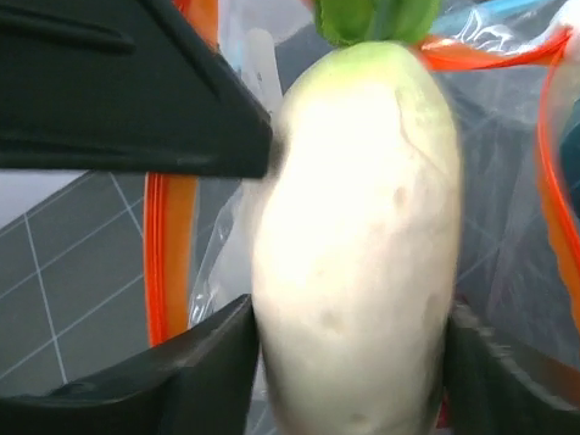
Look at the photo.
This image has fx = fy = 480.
Prompt: distance camera the white oblong vegetable at column 356, row 245
(in millimetres) Just the number.
Response: 105

Prompt: Which direction and how far sideways to align the fingertips with the white oblong vegetable at column 356, row 245 (millimetres)? Just the number. Positive means right.
Response: 3

